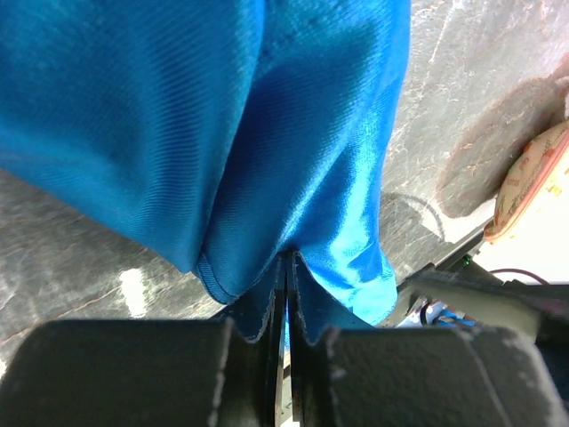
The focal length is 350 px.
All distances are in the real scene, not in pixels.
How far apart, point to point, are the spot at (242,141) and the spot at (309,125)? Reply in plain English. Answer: The direct distance between the spot at (242,141) and the spot at (309,125) works out to 1.9 cm.
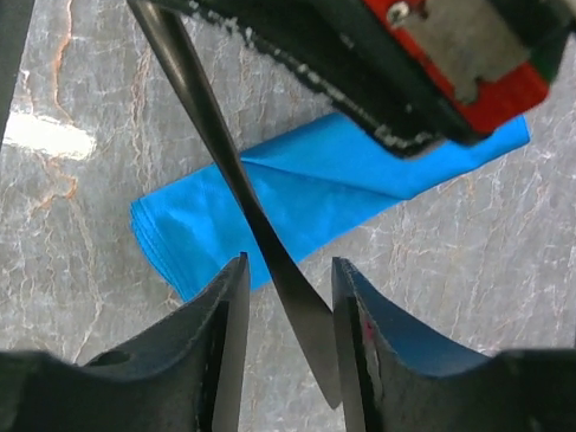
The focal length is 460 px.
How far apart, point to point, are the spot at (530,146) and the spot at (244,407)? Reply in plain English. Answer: The direct distance between the spot at (530,146) and the spot at (244,407) works out to 30.6 cm.
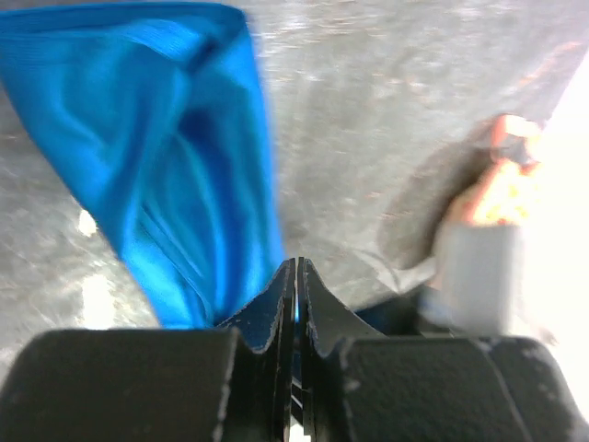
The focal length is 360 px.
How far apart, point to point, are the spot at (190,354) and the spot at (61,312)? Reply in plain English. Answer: The direct distance between the spot at (190,354) and the spot at (61,312) works out to 15.2 cm.
